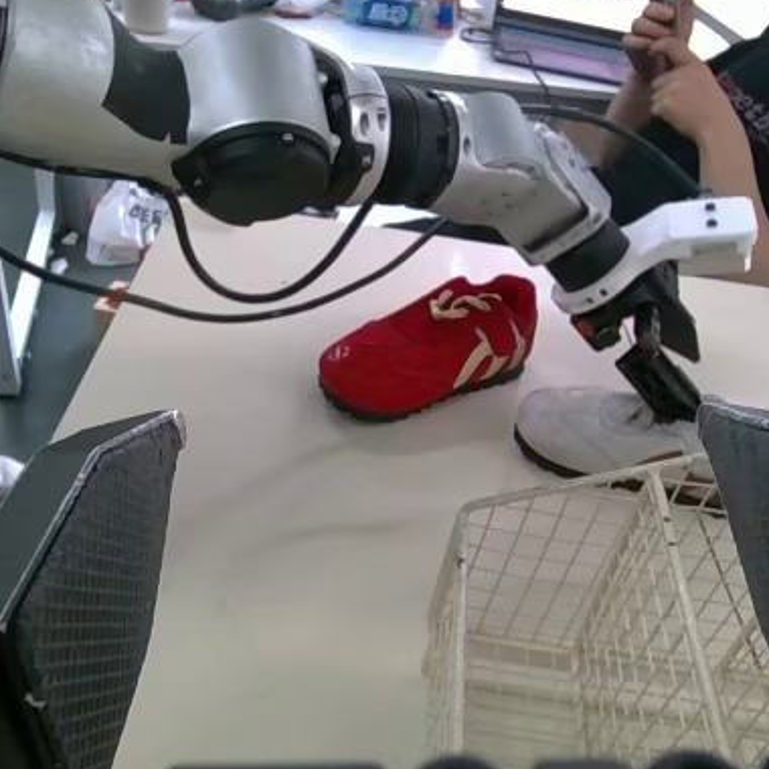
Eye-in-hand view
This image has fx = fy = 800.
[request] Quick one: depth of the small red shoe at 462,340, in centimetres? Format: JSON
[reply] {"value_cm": 50.6}
